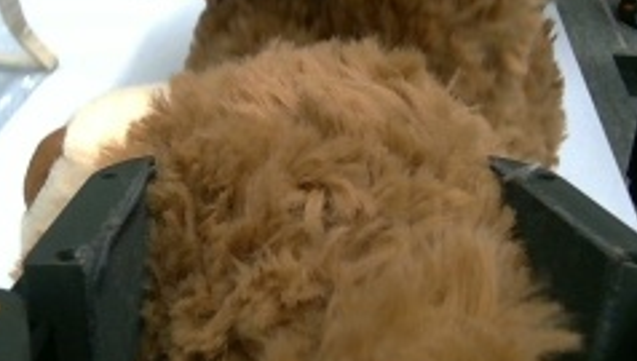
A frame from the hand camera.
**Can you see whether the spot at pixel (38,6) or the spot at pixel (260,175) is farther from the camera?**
The spot at pixel (38,6)

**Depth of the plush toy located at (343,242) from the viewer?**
8 centimeters

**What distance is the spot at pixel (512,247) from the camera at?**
9 centimeters

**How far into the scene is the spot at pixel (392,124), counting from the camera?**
9 centimeters

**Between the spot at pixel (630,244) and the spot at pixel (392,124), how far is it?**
4 centimeters

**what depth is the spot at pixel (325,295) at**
8 centimeters

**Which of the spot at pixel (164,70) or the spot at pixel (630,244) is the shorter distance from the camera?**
The spot at pixel (630,244)

